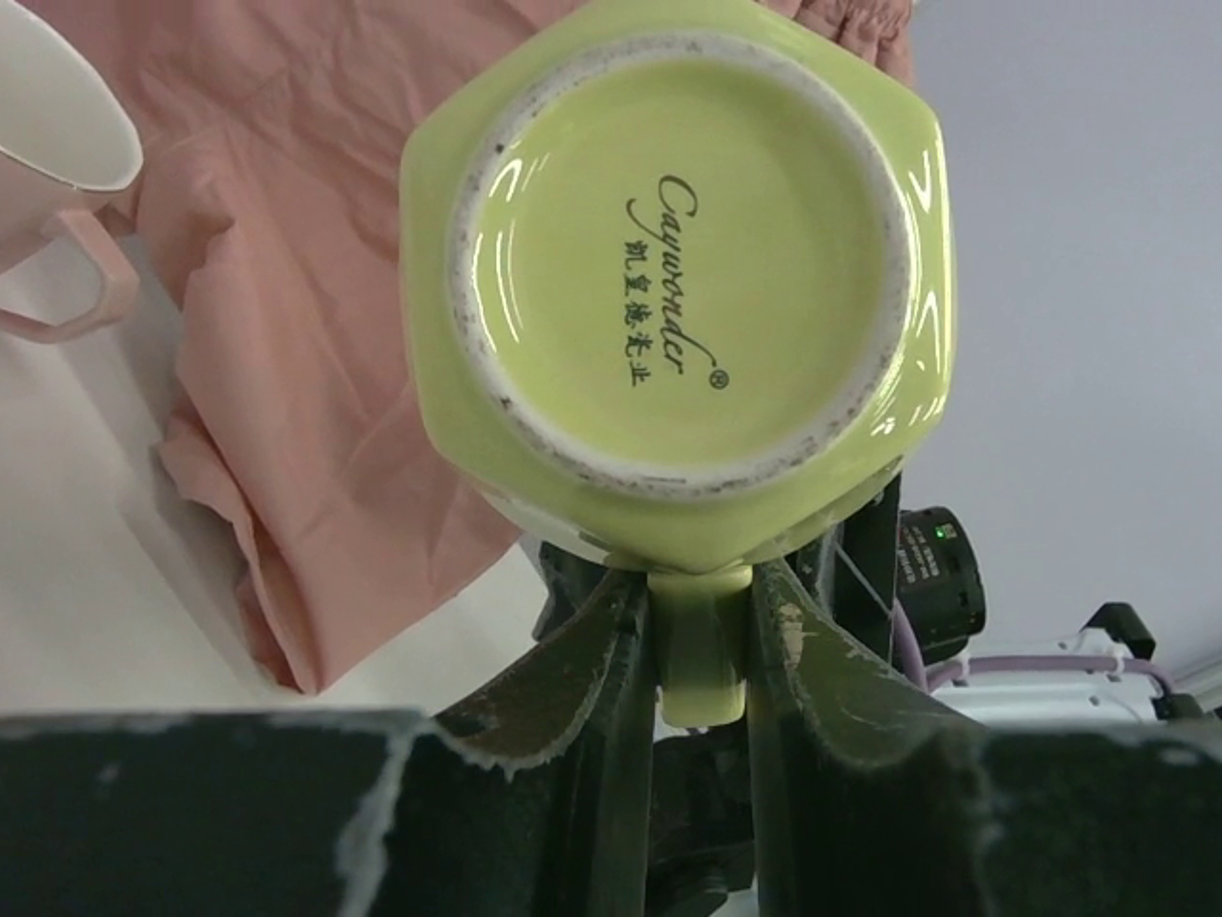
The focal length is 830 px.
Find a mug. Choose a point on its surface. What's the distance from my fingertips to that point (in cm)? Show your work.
Where the fingertips would meet: at (701, 564), depth ≈ 14.9 cm
Mug: at (678, 220), depth ≈ 9.2 cm
Ahead = object depth − fingertip depth = 9.2 − 14.9 = -5.7 cm
Right of the fingertips ≈ -0.2 cm
Down from the fingertips ≈ -4.5 cm
Distance = √(ahead² + right² + down²) = √((-5.7)² + (-0.2)² + (-4.5)²) = 7.3 cm
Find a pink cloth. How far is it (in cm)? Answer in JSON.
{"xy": [279, 90], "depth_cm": 39.7}
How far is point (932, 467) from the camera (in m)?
0.72
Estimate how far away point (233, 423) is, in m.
0.38
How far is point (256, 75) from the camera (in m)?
0.39
